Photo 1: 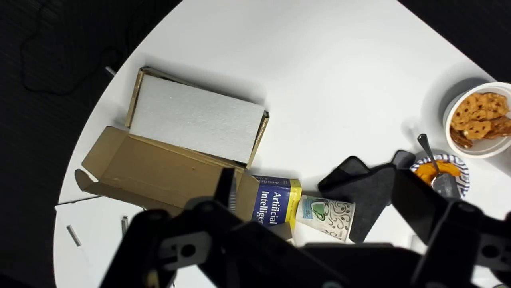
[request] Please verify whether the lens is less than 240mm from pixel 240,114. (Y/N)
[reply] N.
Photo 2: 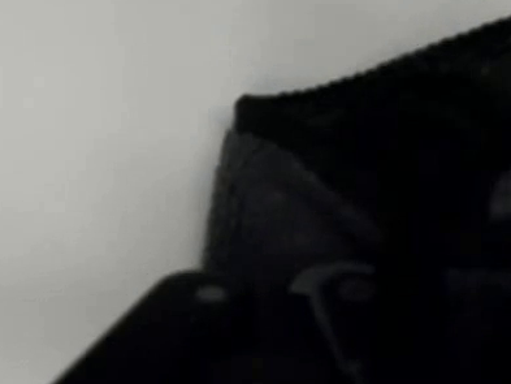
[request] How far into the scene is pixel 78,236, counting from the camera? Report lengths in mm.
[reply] 182mm.
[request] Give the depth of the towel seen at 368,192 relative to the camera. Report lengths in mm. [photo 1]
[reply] 653mm.
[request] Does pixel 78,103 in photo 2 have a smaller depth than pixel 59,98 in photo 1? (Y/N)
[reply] Y.
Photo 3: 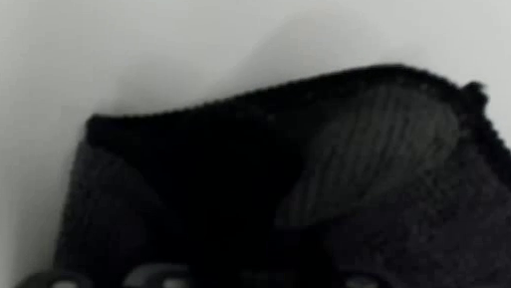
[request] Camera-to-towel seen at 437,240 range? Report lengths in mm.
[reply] 166mm.
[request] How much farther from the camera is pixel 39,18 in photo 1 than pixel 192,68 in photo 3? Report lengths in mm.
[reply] 1082mm.
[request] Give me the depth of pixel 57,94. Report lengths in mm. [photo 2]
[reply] 191mm.
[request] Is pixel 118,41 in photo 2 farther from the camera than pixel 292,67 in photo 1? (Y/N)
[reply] N.
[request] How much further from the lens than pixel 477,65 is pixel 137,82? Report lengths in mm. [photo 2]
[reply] 31mm.
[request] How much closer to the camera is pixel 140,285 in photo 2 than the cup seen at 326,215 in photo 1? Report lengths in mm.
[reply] 433mm.
